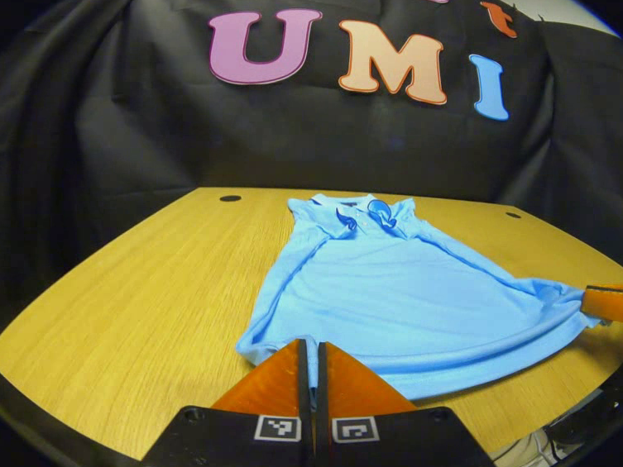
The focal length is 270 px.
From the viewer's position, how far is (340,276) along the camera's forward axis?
0.973ft

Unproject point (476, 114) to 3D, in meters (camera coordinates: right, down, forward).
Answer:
(0.507, -0.424, 0.621)

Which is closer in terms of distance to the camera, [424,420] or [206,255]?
[424,420]

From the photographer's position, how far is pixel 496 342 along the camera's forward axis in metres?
0.16

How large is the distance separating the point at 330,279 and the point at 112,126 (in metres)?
0.77

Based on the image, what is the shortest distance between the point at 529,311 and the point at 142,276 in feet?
1.50

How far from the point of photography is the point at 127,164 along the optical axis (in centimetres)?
60.2

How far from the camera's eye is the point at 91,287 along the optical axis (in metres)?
0.23

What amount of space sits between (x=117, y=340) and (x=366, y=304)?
239 mm

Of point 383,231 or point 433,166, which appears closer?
point 383,231

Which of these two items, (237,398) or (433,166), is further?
(433,166)

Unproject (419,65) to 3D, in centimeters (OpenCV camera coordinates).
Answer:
(30.7, -55.2, 56.7)

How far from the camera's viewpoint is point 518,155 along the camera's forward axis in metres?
0.66

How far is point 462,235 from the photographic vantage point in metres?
0.44

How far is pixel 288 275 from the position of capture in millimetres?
286

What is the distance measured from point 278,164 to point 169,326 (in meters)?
0.59

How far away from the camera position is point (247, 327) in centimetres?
19.4
